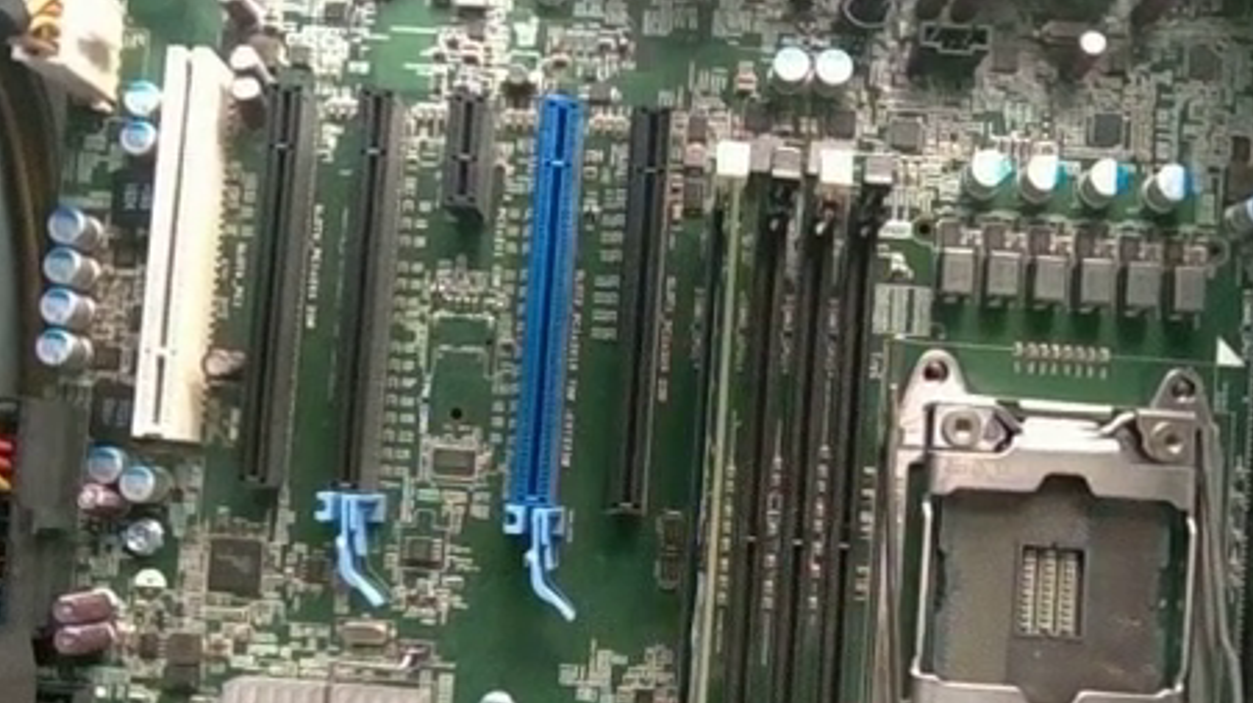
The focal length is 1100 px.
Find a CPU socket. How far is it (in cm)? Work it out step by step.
Position in the image: (1040, 565)
Endpoints: (880, 583), (1199, 597)
Span in the image = √((1199 − 880)² + (597 − 583)²) = 319 px
Physical span ≈ 7.0 cm
Depth = focal length × physical span / span in the image = 1100 × 7.0 / 319 = 24.1 cm
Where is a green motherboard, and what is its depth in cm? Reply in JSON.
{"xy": [823, 254], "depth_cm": 24.6}
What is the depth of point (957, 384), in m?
0.247
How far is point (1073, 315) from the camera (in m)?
0.248
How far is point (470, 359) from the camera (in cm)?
24.9
